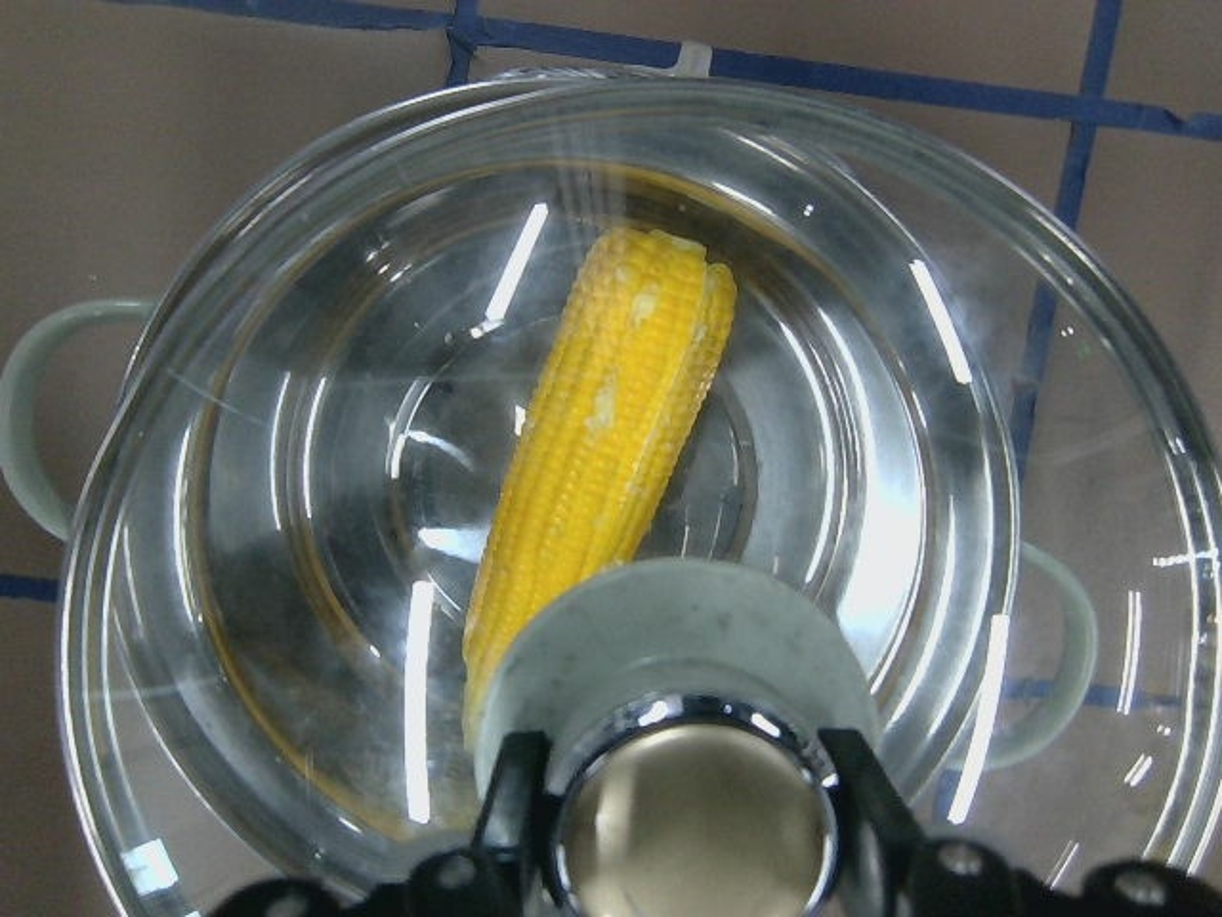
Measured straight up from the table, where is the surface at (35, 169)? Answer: 0.0in
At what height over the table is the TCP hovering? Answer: 8.2in
